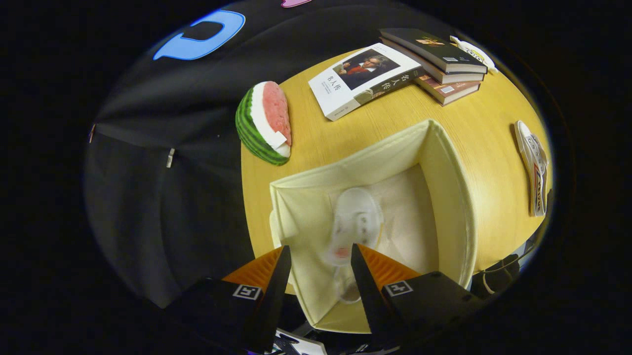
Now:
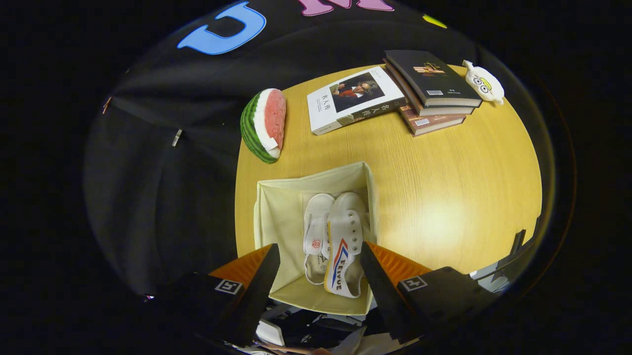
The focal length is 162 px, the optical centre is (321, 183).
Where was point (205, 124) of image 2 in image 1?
[198, 139]
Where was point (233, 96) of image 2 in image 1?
[222, 103]
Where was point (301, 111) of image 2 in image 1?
[305, 100]
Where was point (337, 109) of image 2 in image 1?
[351, 87]
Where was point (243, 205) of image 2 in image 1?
[258, 221]
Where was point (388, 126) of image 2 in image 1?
[412, 99]
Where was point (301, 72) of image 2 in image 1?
[293, 64]
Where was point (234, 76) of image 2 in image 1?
[220, 79]
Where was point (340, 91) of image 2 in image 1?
[348, 70]
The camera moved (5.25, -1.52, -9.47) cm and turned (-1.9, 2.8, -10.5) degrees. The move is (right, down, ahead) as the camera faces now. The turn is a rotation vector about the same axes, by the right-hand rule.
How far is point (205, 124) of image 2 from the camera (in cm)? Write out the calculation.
In image 1: (198, 139)
Lens distortion: too large to triangulate
Estimated depth ≈ 68.8 cm
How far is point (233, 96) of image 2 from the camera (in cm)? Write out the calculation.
In image 1: (222, 103)
Lens distortion: too large to triangulate
Estimated depth ≈ 58.5 cm
